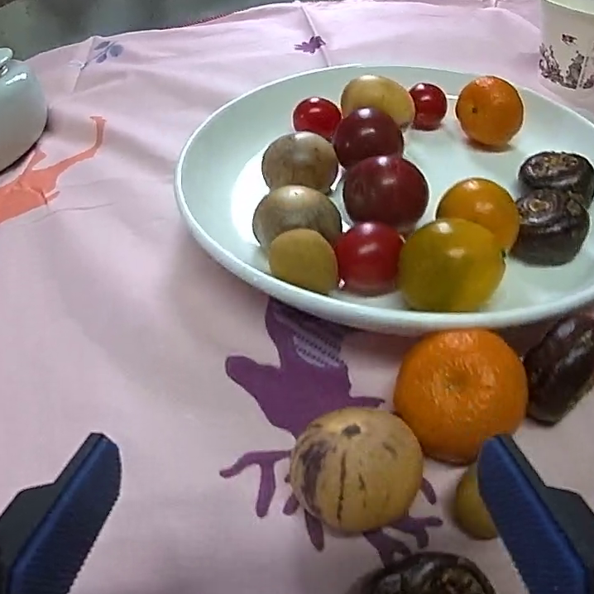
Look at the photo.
[request] To tow the paper cup toward the nearer side edge of the picture, do you pull it right?
[reply] Yes
[request] If you index the photo as a matrix with rows counted from the top, does the paper cup sit in a later row than the tan streaked fruit seen at x=355, y=469?
[reply] No
[request] If the tan streaked fruit seen at x=355, y=469 slides right in the image, does the sideways gap between it and the paper cup get smaller?
[reply] Yes
[request] Suppose one were moved onto the camera's line of sight to the other, both keeping their distances. Which of the paper cup or the tan streaked fruit seen at x=355, y=469 would be blocked?
[reply] The paper cup
